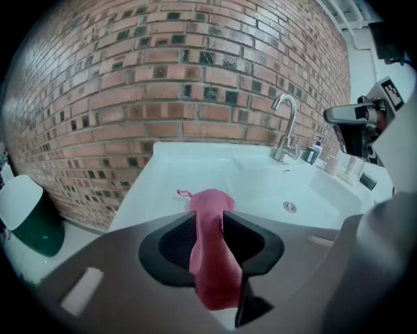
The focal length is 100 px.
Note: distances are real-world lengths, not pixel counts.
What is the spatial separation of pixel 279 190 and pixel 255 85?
421 mm

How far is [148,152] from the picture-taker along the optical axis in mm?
336

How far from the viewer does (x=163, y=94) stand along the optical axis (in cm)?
25.4

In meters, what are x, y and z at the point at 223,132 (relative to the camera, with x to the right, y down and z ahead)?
(0.052, -0.124, 0.358)

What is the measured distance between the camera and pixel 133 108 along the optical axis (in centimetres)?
25.0

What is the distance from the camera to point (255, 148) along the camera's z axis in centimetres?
39.9

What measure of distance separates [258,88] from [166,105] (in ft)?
1.117

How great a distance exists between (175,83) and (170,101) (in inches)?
2.32

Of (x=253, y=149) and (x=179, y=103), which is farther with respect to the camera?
(x=253, y=149)

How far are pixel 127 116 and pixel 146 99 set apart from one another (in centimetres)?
9.2

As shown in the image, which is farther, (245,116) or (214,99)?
(245,116)

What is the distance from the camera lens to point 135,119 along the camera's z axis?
0.886 ft

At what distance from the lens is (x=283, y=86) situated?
0.972 feet

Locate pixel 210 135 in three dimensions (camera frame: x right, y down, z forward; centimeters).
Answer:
(0.3, -11.2, 35.4)

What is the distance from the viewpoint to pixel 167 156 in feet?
1.075

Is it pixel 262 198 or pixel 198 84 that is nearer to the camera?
pixel 198 84

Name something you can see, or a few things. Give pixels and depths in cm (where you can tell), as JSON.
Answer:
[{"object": "cloth", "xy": [209, 241]}, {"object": "faucet", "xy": [282, 149], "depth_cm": 35.9}]

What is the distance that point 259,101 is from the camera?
1.054 ft
